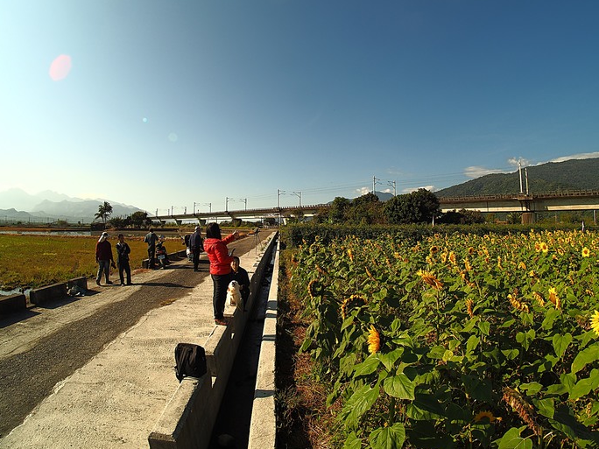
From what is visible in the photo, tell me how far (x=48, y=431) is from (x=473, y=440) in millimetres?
3837

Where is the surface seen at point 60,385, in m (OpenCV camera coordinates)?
(-3.02, 2.04, 3.93)

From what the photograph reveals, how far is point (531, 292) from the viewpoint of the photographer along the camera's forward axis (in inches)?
118

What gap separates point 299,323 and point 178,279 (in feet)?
20.6

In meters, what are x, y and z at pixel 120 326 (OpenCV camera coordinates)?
(-3.44, 1.97, 5.97)

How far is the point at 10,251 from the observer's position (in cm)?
1963

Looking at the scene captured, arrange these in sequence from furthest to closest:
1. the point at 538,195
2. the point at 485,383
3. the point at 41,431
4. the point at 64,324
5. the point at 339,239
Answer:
the point at 538,195, the point at 339,239, the point at 64,324, the point at 41,431, the point at 485,383

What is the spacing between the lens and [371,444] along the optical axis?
144 centimetres

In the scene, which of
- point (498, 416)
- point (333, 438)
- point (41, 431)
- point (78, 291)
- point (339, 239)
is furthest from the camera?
point (339, 239)

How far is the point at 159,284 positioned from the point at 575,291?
33.0ft

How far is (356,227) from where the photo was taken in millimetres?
22205

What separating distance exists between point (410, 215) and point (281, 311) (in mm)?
35625

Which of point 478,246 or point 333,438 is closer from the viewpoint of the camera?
point 333,438

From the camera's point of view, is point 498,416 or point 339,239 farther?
point 339,239

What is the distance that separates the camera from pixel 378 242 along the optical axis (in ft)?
34.4

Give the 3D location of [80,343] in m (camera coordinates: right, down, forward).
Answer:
(-3.69, 2.01, 5.22)

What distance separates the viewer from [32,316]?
260 inches

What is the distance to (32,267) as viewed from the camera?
43.1 feet

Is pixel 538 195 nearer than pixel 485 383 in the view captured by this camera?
No

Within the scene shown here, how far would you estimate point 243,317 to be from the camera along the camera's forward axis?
20.8 feet

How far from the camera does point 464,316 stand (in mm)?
2317

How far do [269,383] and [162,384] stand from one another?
1.51m

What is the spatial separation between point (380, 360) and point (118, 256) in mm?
9922
